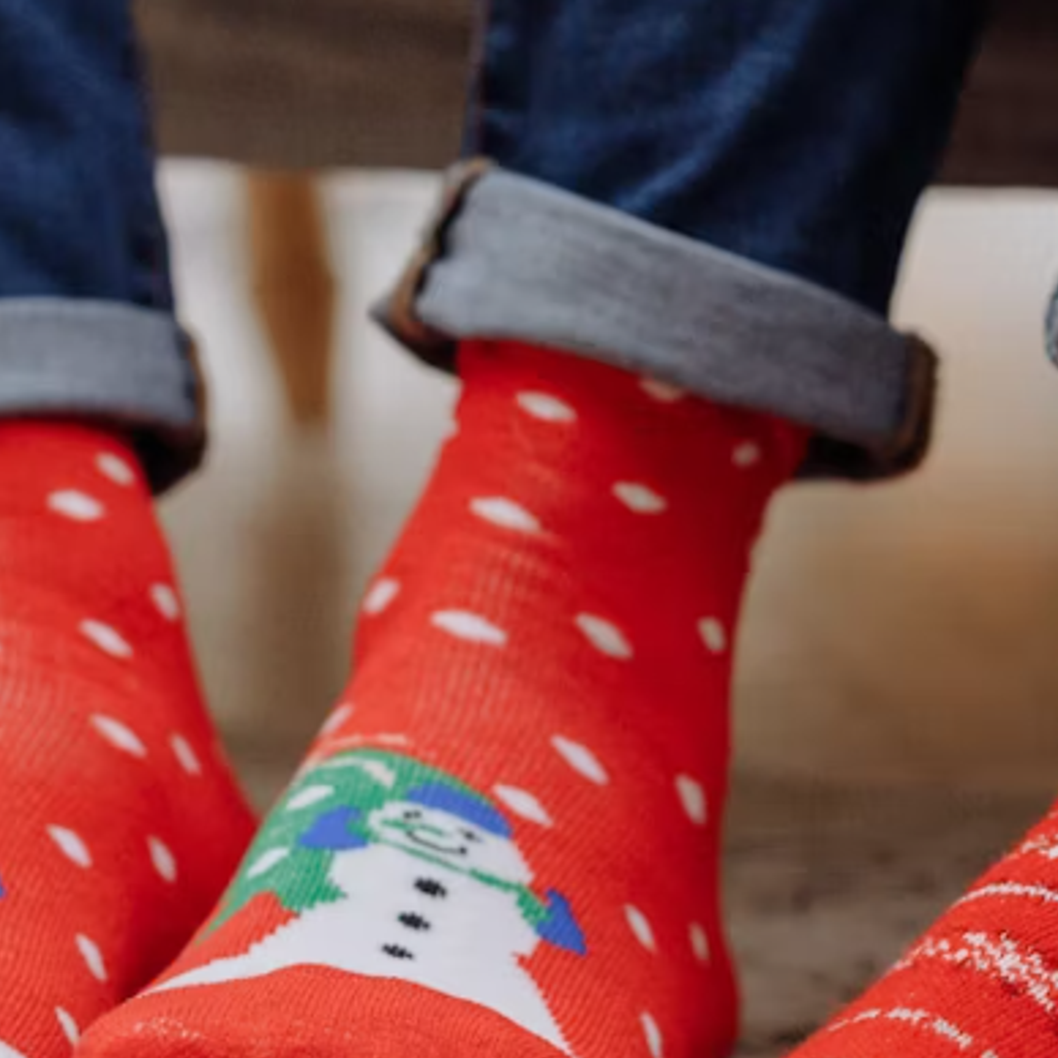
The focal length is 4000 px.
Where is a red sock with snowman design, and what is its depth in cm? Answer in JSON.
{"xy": [478, 830], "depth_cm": 107.4}
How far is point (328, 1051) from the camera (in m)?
0.936
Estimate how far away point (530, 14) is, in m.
1.149
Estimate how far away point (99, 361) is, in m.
1.197
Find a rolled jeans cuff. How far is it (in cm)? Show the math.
Position in the image: (661, 317)
Endpoints: (424, 241), (928, 404)
Apparent size = √((928 − 424)² + (404 − 241)²) = 530 px
Physical size ≈ 15.0 cm
Depth = focal length × physical size / apparent size = 4000 × 15.0 / 530 = 113.2 cm
